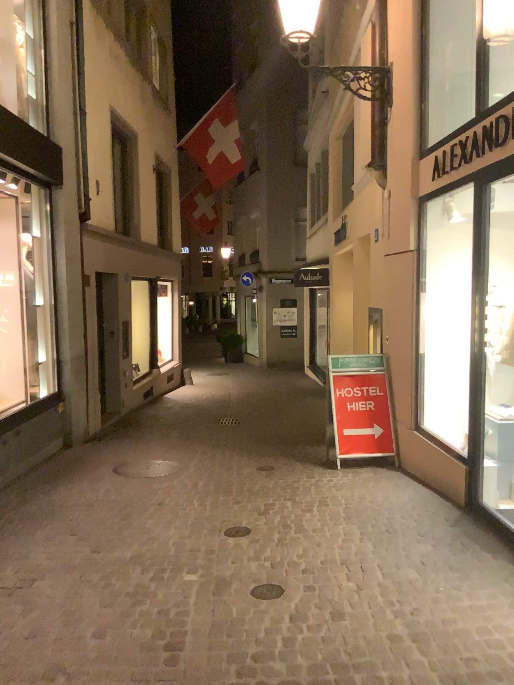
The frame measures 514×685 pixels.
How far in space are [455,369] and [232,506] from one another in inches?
82.4

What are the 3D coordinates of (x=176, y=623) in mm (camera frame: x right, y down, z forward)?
(-403, 1468, 2896)

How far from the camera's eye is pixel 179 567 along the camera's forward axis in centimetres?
356

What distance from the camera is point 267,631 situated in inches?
110

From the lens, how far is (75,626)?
2871 millimetres

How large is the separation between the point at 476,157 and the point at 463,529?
103 inches

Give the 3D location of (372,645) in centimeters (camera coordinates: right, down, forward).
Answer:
(55, 145, 267)

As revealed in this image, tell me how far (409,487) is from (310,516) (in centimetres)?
108

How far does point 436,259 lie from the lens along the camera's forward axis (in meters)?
4.60

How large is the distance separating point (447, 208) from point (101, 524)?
11.8 ft

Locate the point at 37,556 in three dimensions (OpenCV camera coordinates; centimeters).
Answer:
(-143, 145, 372)

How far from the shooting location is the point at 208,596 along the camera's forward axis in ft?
10.4

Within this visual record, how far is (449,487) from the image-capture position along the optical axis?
14.6ft

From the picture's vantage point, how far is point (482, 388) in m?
4.13

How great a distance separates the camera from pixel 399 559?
140 inches

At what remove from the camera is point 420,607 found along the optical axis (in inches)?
118
